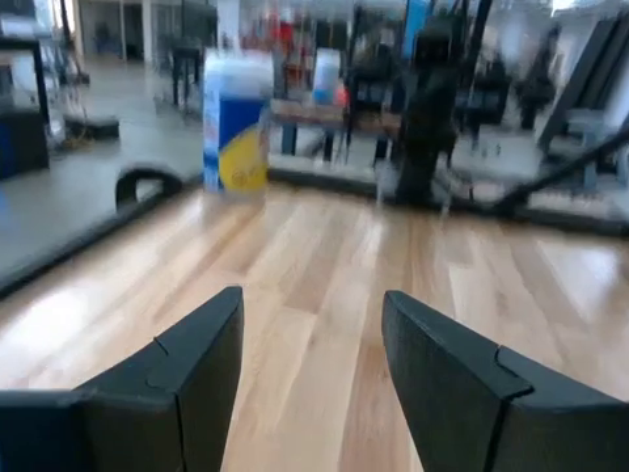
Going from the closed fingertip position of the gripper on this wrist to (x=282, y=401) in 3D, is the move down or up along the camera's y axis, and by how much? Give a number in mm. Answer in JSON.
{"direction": "down", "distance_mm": 100}

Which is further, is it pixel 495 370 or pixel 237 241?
pixel 237 241

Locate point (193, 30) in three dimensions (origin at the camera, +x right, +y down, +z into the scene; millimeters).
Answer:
(-1399, -2357, 4786)

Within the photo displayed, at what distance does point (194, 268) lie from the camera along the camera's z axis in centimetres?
46.5

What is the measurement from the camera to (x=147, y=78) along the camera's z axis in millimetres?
5203

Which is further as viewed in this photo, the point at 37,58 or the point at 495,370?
the point at 37,58

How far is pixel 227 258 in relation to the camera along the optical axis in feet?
1.616

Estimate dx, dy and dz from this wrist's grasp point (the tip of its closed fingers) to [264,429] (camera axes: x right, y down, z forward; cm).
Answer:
(-3.6, 11.0, 17.3)

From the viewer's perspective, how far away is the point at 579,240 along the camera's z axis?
2.179ft

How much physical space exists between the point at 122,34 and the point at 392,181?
5.563m

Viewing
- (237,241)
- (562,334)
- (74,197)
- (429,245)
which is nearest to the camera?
(562,334)

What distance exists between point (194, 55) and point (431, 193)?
4.875 meters

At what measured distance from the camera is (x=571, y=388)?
0.210 feet

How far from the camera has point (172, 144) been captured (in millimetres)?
4570

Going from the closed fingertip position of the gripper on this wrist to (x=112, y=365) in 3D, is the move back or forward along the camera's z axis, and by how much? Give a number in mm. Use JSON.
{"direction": "forward", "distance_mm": 207}

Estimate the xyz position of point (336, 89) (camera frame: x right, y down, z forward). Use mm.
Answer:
(94, -664, 1947)

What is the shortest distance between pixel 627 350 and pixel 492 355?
438 mm

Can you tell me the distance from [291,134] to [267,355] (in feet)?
5.460

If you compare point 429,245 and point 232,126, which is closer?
point 429,245

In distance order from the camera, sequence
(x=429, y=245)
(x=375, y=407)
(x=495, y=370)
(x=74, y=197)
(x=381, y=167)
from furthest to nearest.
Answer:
1. (x=74, y=197)
2. (x=381, y=167)
3. (x=429, y=245)
4. (x=375, y=407)
5. (x=495, y=370)

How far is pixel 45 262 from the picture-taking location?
1.368ft

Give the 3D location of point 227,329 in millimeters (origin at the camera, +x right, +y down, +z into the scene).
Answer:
(-17, 18, 80)

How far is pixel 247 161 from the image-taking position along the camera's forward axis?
667mm

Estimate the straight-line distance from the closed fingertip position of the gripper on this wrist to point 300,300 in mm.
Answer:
322

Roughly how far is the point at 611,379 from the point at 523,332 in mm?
75

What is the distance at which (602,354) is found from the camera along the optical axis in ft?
1.321

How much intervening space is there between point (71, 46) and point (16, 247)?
3484 millimetres
